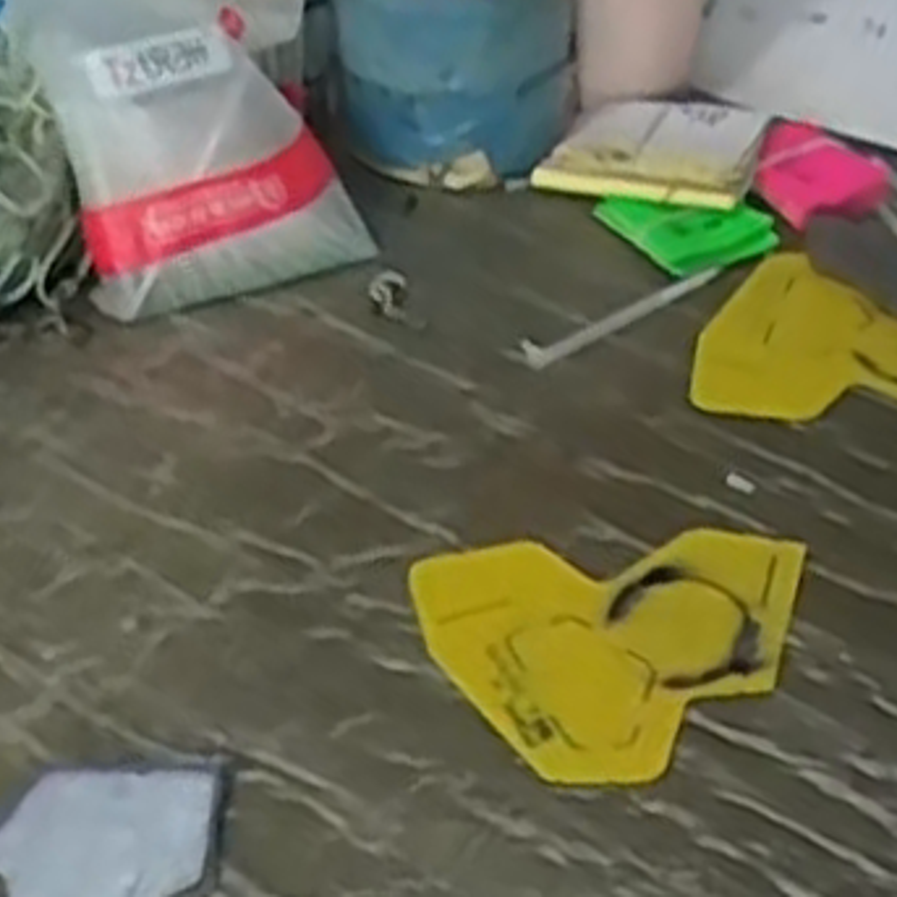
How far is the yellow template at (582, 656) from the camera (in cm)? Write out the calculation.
Endpoints: (408, 597), (804, 570)
True size ≈ 13.2 cm
Size in the image = √((804 − 408)² + (597 − 570)²) = 397 px
Focal length ≈ 1680 px
Depth = focal length × true size / size in the image = 1680 × 13.2 / 397 = 55.9 cm
